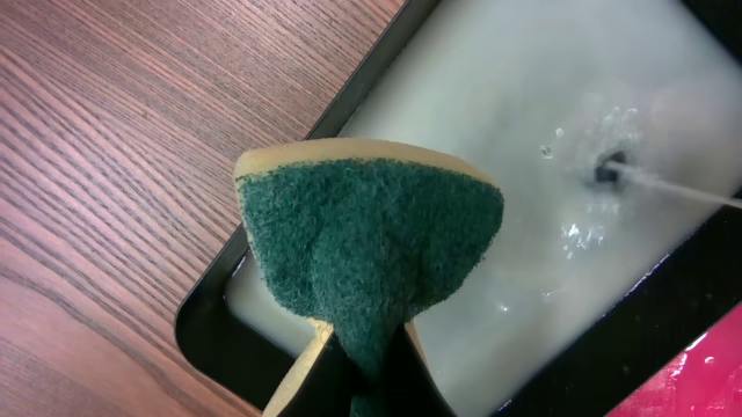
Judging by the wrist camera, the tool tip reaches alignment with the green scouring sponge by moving up.
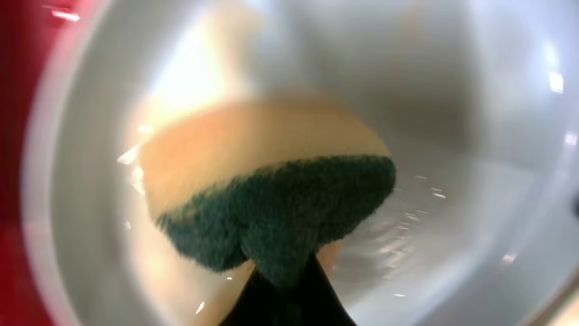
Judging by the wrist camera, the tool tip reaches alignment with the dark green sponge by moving up.
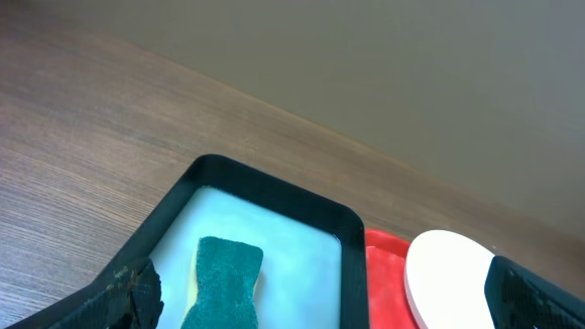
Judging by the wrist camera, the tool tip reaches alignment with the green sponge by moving down.
